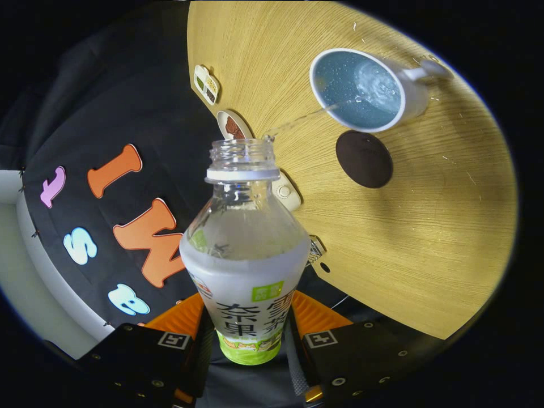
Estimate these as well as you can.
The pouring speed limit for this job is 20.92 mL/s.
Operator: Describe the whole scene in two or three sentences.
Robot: A gripper holds a clear plastic bottle and pours liquid from it into a white cup with a blue inside. The cup is over a wood-patterned surface, near a dark round object. Orange, pink and light blue letters lie on a black area to the left.
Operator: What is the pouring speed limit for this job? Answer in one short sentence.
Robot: The pouring speed limit is 20.92 mL/s.
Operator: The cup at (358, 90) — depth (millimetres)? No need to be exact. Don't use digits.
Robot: One hundred forty-three millimetres
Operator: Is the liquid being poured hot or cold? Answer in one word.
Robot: Unknown
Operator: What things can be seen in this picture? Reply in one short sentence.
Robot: There is a bottle held by a gripper, a cup, a dark round disc, a wood-patterned surface, and some colorful letters on a black background.
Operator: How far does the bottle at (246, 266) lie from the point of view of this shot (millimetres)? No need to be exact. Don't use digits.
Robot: Sixty-nine millimetres
